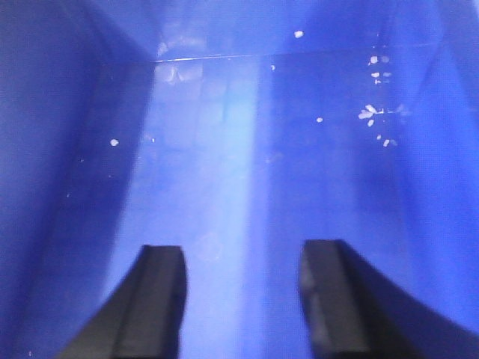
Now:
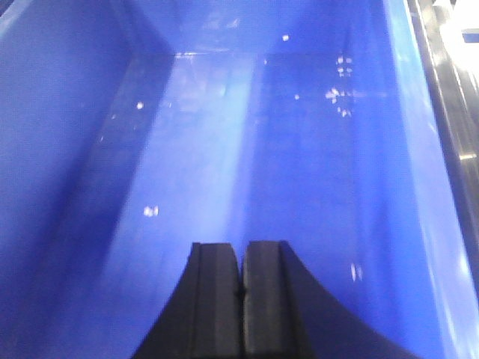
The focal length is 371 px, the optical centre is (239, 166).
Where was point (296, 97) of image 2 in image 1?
[318, 119]
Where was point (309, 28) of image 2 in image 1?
[331, 20]
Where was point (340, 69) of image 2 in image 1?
[375, 74]
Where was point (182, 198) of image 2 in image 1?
hidden
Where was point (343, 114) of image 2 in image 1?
[386, 143]
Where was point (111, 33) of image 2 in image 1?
[65, 45]
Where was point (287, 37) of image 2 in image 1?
[300, 33]
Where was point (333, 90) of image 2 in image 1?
[368, 106]
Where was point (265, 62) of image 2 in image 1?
[273, 68]
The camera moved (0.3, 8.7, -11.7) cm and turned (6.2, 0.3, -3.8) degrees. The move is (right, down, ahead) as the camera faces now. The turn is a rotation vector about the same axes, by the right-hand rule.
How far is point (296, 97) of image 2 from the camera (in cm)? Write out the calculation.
In image 1: (318, 119)
Lens distortion: small
Corrected for the turn = (318, 119) rotated by (-6.2, -0.3, 3.8) degrees = (317, 165)
Disparity in y = 165 − 97 = 68 px
Pixels from centre = 165 − 166 = -1 px
Depth = (focal length × move down − pixels from centre × move ahead) ÷ disparity = (371 × 8.7 − (-1) × (-11.7)) ÷ 68 = (3227.7 − 11.7) ÷ 68 = 3216 ÷ 68 = 47.3 cm
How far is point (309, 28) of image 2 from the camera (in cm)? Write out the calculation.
In image 1: (331, 20)
Lens distortion: small
Corrected for the turn = (331, 20) rotated by (-6.2, -0.3, 3.8) degrees = (334, 71)
Disparity in y = 71 − 28 = 43 px
Pixels from centre = 71 − 166 = -95 px
Depth = (focal length × move down − pixels from centre × move ahead) ÷ disparity = (371 × 8.7 − (-95) × (-11.7)) ÷ 43 = (3227.7 − 1111.5) ÷ 43 = 2116.2 ÷ 43 = 49.2 cm
